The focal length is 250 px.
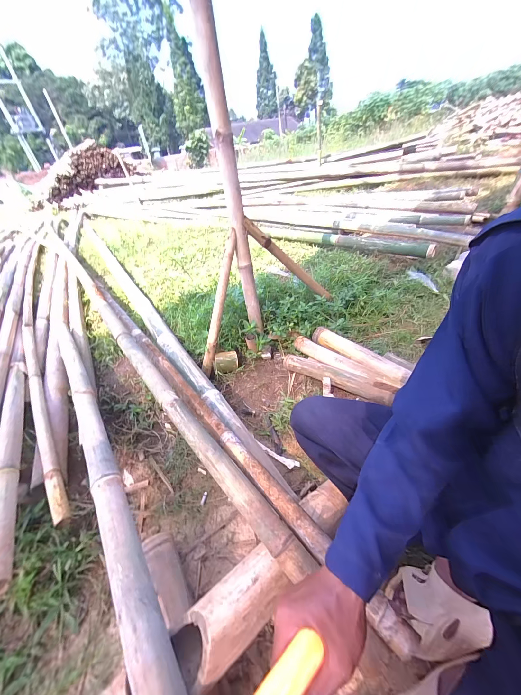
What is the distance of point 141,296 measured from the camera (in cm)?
141.2

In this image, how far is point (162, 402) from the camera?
67.0 cm

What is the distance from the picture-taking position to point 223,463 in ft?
1.724

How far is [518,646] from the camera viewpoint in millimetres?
197

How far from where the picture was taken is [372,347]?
1.044 m

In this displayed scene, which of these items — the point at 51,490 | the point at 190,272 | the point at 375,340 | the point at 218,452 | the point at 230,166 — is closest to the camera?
the point at 218,452

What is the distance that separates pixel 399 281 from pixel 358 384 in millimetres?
845

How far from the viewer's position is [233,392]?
0.979 m

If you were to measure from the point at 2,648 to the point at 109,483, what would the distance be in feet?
1.151

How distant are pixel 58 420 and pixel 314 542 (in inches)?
34.83

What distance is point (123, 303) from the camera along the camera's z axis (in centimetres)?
143.8

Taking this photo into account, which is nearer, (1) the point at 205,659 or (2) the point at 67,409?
(1) the point at 205,659

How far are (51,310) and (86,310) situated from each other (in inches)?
8.59

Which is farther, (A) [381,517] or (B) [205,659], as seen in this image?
(B) [205,659]

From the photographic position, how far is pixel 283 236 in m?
1.908

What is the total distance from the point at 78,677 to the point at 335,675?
535 mm

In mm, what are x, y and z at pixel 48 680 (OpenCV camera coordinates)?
(-386, 605, 455)

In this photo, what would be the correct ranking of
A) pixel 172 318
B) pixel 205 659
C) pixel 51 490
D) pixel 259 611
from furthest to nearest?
1. pixel 172 318
2. pixel 51 490
3. pixel 259 611
4. pixel 205 659

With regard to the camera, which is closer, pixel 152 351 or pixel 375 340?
pixel 152 351

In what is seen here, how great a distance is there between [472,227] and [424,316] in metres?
0.929

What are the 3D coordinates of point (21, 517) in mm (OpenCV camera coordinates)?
(-645, 460, 676)

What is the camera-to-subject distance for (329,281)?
127.3 centimetres

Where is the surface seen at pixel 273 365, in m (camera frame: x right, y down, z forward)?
(0.057, 0.075, 1.072)
